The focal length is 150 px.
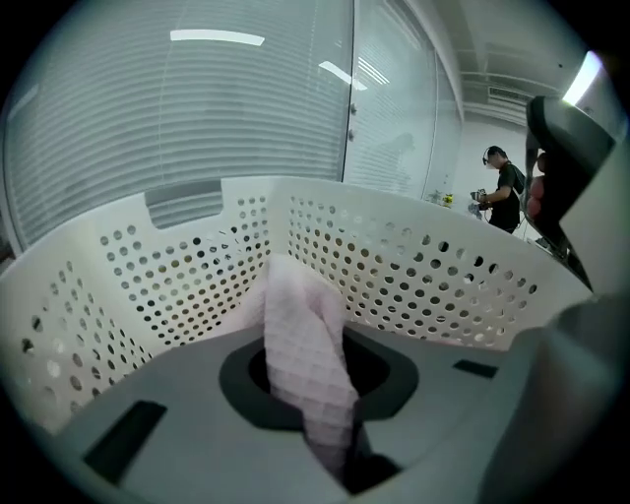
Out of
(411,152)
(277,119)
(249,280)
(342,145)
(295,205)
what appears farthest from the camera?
(411,152)

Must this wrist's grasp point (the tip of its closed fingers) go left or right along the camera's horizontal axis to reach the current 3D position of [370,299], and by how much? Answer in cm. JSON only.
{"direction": "right", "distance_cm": 5.7}

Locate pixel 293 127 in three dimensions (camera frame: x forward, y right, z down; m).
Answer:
(0.352, -0.058, -0.352)

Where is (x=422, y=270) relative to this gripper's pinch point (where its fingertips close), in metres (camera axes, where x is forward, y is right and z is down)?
(0.007, 0.090, -0.035)

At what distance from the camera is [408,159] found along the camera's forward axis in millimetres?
771

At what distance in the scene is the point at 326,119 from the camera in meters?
0.39

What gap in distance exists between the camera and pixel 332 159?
1.561 ft

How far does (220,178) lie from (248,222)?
0.775ft

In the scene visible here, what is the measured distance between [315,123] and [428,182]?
4.458 feet

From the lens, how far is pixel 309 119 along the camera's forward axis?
36.2 cm

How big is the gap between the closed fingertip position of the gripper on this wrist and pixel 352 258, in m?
0.08

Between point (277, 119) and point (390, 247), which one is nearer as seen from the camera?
point (390, 247)

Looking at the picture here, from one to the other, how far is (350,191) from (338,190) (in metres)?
0.01

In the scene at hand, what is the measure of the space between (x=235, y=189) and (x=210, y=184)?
232 millimetres

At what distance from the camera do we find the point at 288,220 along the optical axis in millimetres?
213

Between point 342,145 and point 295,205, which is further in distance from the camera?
point 342,145

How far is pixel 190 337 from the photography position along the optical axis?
0.523 feet

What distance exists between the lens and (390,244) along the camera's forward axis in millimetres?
130

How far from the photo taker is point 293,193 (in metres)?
0.19

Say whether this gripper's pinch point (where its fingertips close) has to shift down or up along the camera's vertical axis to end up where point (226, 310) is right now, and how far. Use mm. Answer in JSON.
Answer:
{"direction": "down", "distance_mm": 41}

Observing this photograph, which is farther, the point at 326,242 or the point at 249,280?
the point at 249,280

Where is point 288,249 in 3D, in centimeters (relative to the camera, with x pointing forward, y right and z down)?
(23.3, -4.0, -0.1)

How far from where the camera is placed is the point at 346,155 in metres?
0.48

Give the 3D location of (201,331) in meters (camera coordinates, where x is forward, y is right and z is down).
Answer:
(0.173, -0.167, 0.120)

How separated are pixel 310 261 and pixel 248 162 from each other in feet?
1.05

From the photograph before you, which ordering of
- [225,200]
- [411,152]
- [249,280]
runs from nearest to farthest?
[225,200], [249,280], [411,152]

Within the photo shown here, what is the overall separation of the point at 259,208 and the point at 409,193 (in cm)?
114.1
